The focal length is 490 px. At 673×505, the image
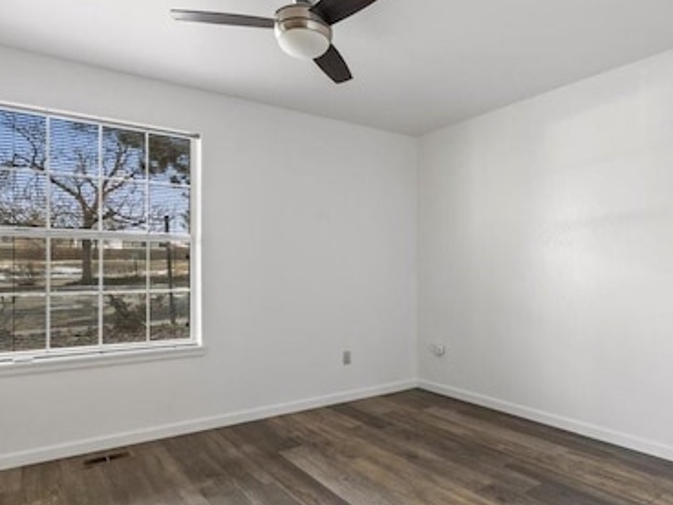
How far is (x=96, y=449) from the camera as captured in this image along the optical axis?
3.45m

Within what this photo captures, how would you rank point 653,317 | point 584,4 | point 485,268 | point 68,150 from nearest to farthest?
point 584,4, point 653,317, point 68,150, point 485,268

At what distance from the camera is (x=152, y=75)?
3.62m

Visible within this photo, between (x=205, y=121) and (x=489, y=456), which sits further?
(x=205, y=121)

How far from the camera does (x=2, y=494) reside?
2878 mm

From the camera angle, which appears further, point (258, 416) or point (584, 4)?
point (258, 416)

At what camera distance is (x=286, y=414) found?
4.13 meters

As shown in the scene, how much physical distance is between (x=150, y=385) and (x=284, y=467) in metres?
1.20

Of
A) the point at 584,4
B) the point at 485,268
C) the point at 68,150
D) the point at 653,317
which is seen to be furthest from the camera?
the point at 485,268

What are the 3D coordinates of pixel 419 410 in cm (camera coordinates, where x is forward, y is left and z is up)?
(411, -73, -134)

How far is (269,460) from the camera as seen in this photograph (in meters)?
3.19

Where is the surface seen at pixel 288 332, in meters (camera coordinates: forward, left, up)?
(4.22, 0.38, -0.67)

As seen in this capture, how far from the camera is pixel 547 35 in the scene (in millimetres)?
2764

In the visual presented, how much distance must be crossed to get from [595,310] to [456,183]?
68.9 inches

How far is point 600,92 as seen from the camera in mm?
3256

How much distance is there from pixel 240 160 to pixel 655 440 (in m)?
3.58

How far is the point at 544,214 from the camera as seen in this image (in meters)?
3.67

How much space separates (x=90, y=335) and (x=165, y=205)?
102 centimetres

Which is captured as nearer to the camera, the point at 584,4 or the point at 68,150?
the point at 584,4

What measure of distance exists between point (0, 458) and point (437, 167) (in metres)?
3.94

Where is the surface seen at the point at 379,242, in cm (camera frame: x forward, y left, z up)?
(474, -45, 10)

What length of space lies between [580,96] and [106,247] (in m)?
3.55

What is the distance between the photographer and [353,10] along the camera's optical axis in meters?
2.16
